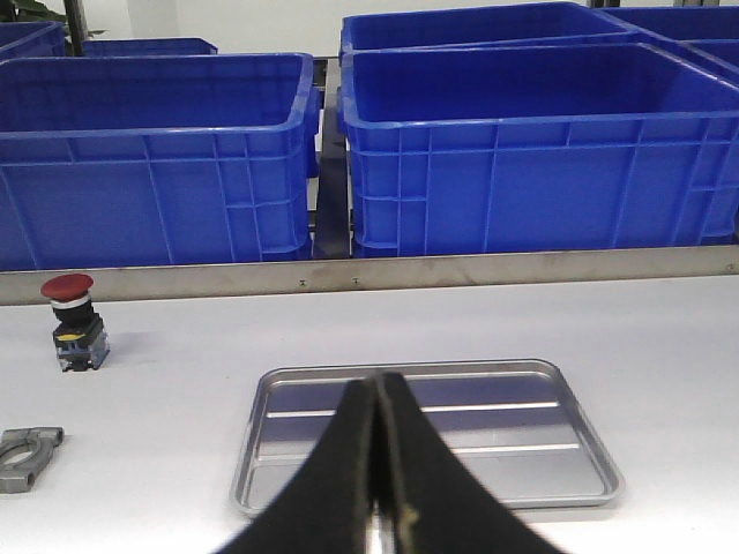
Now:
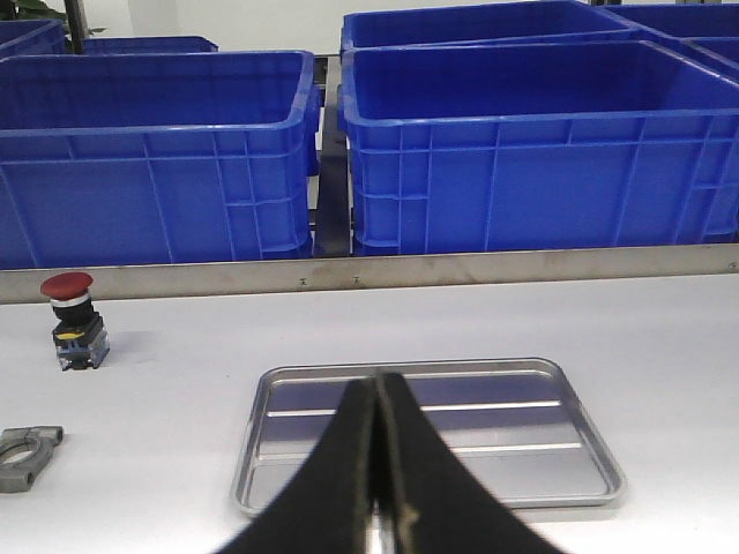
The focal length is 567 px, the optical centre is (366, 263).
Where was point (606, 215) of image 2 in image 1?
[605, 217]
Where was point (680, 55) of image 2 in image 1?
[678, 58]
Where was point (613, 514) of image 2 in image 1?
[611, 514]
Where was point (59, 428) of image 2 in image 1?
[59, 429]
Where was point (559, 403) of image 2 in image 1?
[557, 404]
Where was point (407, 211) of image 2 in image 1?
[406, 213]
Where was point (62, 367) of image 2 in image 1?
[63, 368]
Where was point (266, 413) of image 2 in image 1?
[265, 414]
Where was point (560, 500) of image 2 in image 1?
[559, 500]
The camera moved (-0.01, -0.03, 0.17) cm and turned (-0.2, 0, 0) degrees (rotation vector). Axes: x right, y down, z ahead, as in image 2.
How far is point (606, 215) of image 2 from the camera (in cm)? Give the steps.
Same point in image 1: (605, 217)
Lens distortion: small
Corrected for the turn = (605, 217) rotated by (0.2, 0, 0) degrees = (605, 215)
Parallax in x = 605 - 606 = -1 px, too small to triangulate
Estimated depth: about 59.2 cm
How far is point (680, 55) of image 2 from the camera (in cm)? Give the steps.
Same point in image 1: (678, 58)
Lens distortion: small
Corrected for the turn = (678, 58) rotated by (0.2, 0, 0) degrees = (678, 56)
Parallax in x = 678 - 680 = -2 px, too small to triangulate
Estimated depth: about 71.4 cm
